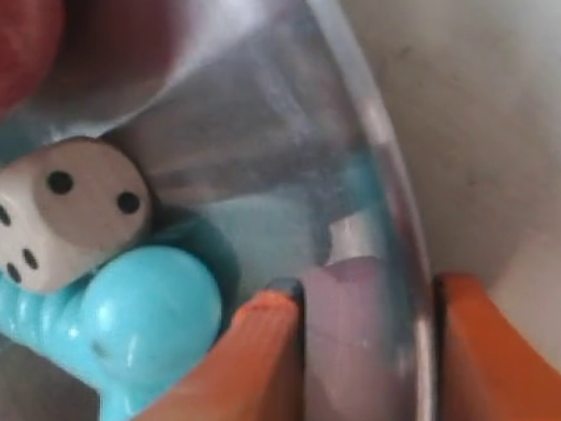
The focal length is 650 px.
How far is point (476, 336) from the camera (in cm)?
9.2
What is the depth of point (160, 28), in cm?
12.6
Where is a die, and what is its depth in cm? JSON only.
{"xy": [66, 207], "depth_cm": 12.9}
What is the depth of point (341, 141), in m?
0.118
